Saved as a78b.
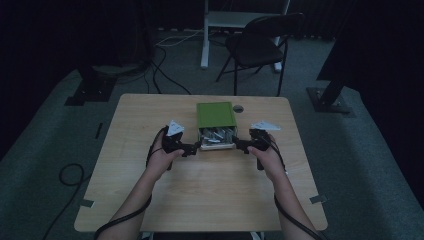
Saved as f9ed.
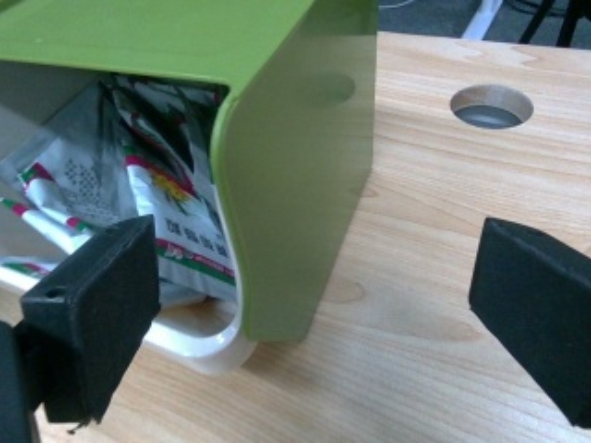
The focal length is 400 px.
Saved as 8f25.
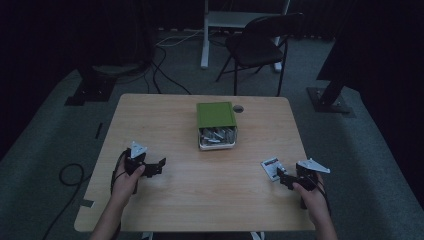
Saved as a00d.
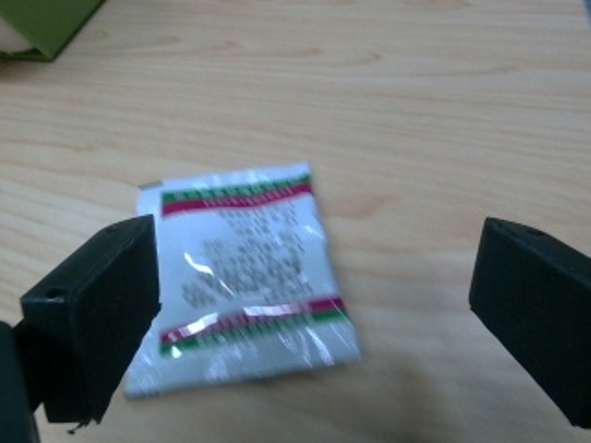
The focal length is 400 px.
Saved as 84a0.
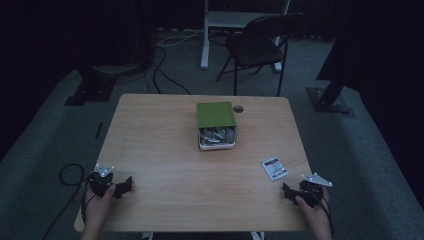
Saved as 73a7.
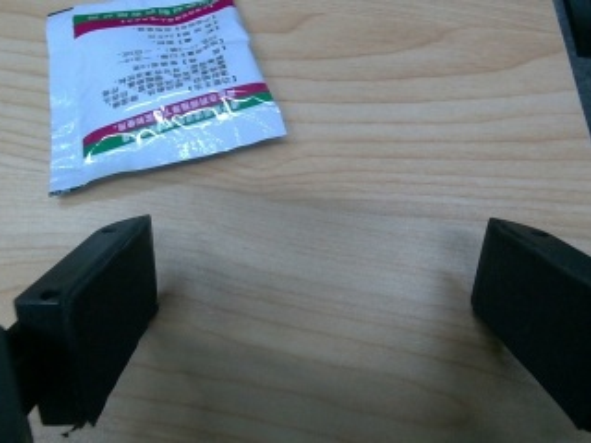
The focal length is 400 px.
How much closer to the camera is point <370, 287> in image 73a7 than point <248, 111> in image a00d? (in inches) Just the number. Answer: 3.5
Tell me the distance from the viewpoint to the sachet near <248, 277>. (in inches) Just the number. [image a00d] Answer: 5.1
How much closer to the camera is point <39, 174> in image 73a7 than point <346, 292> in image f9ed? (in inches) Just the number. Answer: 3.1
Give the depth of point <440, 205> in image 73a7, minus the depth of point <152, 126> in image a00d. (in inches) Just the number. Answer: -2.9
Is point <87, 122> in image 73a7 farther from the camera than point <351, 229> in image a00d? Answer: no
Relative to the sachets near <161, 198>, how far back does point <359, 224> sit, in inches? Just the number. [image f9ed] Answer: 2.3
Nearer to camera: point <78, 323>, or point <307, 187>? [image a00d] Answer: point <78, 323>
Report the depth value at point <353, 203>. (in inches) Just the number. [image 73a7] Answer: 4.6
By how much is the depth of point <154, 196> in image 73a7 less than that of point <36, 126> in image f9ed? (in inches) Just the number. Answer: 2.4
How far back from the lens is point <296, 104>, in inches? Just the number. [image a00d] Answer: 7.7
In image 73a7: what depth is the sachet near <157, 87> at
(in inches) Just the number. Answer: 4.8
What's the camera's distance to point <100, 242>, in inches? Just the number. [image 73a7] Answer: 2.8
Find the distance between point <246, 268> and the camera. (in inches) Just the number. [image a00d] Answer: 5.2
